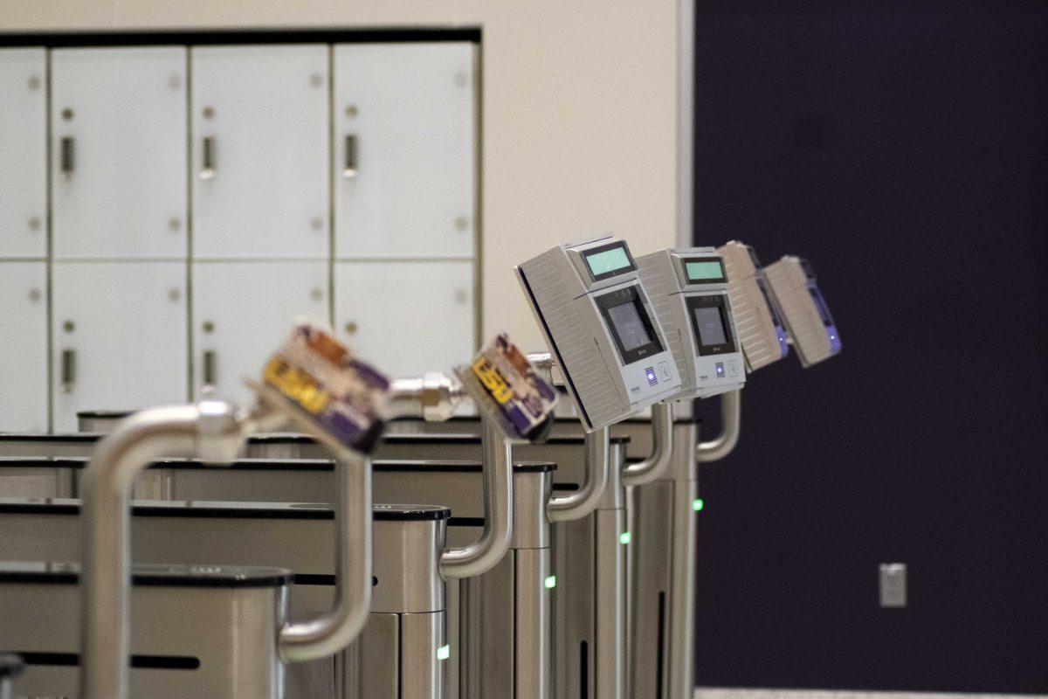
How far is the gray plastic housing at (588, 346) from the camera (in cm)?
449.2
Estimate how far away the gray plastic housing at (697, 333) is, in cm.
541.8
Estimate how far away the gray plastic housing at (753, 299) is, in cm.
680.5
